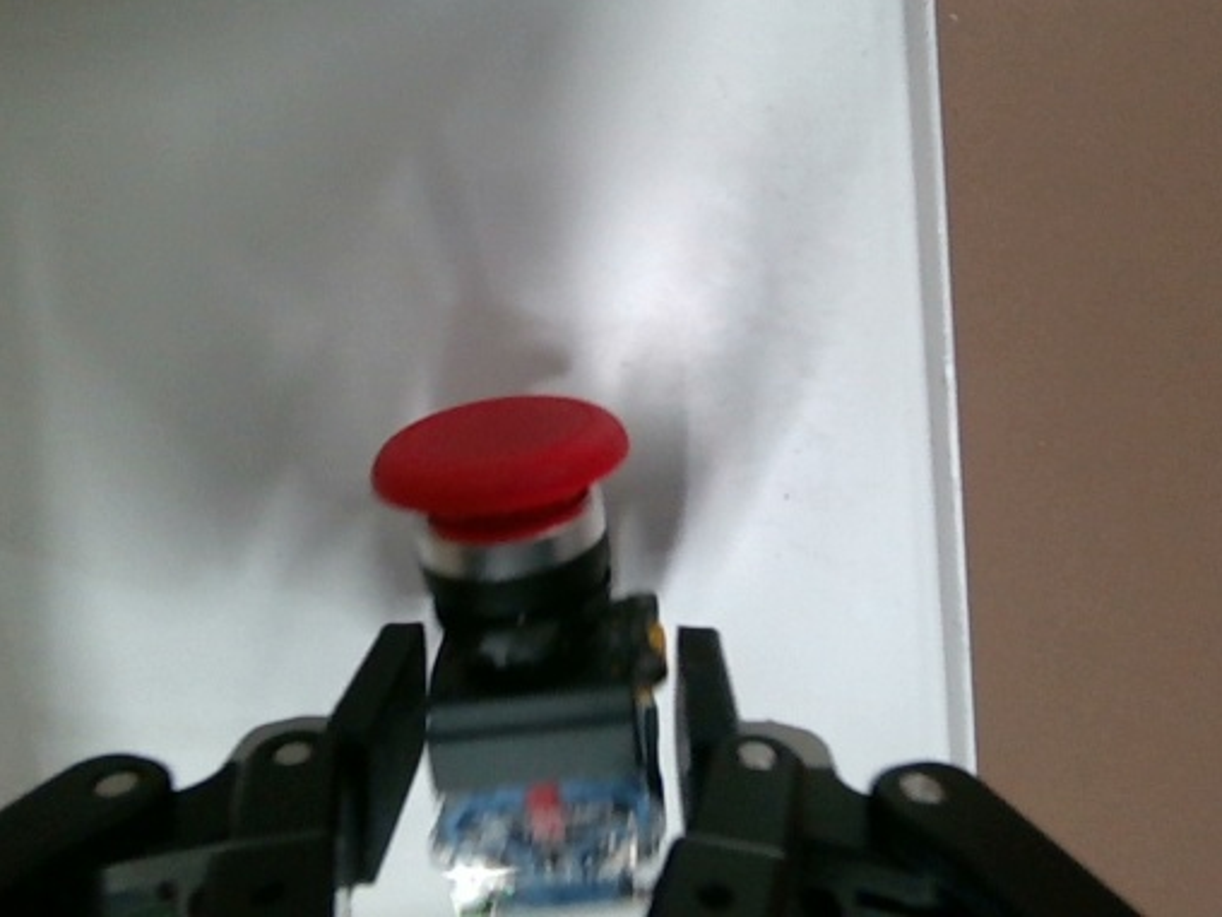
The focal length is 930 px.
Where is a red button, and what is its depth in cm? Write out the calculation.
Position in the image: (511, 453)
Edges: (373, 484), (624, 431)
Apparent size = √((624 − 373)² + (484 − 431)²) = 257 px
Real size ≈ 4.1 cm
Distance from the camera = focal length × real size ÷ apparent size = 930 × 4.1 ÷ 257 = 14.8 cm
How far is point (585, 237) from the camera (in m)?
0.176
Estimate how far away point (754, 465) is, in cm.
18.6
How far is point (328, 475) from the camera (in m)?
0.178
